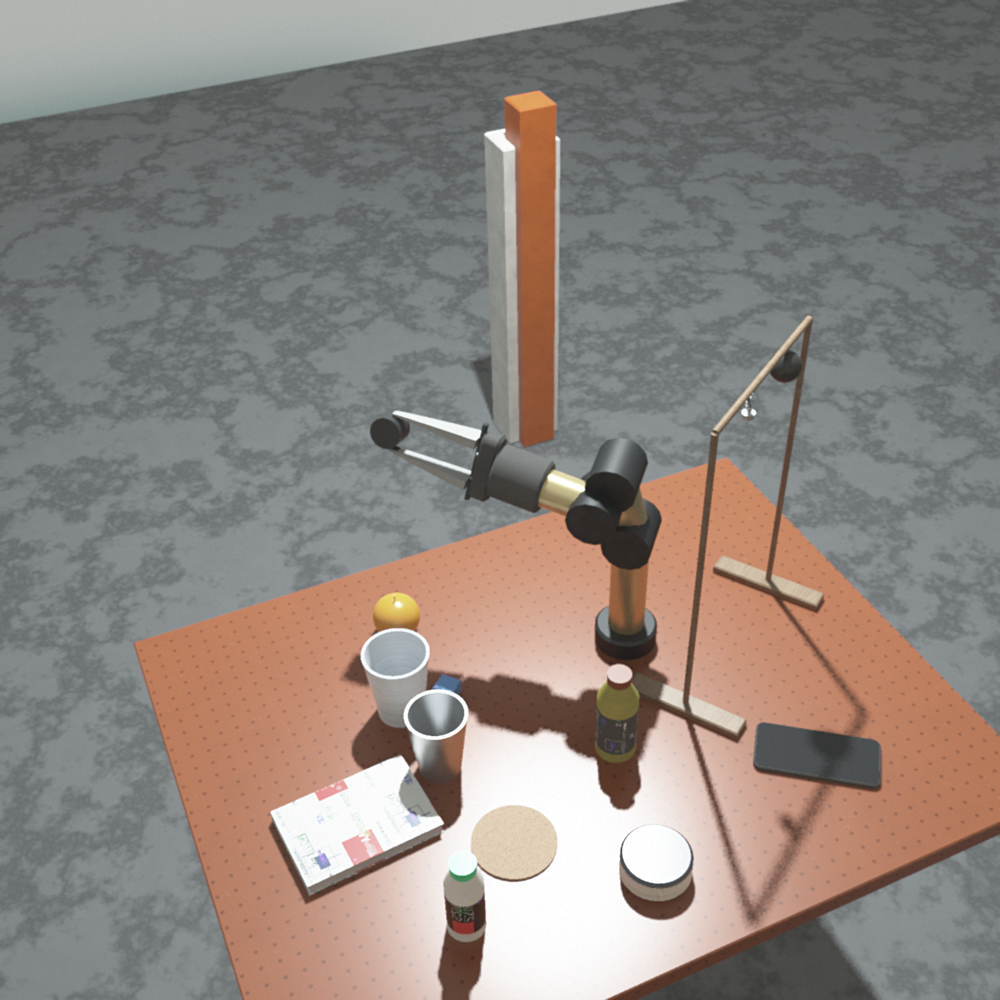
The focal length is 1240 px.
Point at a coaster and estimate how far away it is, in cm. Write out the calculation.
Location: (514, 842)
Opposite edges: (470, 842), (557, 842)
Span in pixels = 557 − 470 = 87 px
Physical span ≈ 10.3 cm
Distance = focal length × physical span ÷ span in pixels = 1240 × 10.3 ÷ 87 = 146.8 cm
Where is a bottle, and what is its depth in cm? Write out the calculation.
Location: (464, 898)
Opposite edges: (444, 897), (485, 895)
Span in pixels = √((485 − 444)² + (897 − 895)²) = 41 px
Physical span ≈ 4.5 cm
Distance = focal length × physical span ÷ span in pixels = 1240 × 4.5 ÷ 41 = 136.1 cm
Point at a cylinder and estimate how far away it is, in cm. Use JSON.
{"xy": [389, 430], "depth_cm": 159.9}
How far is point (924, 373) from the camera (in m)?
3.561
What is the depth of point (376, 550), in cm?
302.8
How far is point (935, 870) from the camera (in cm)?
230.7
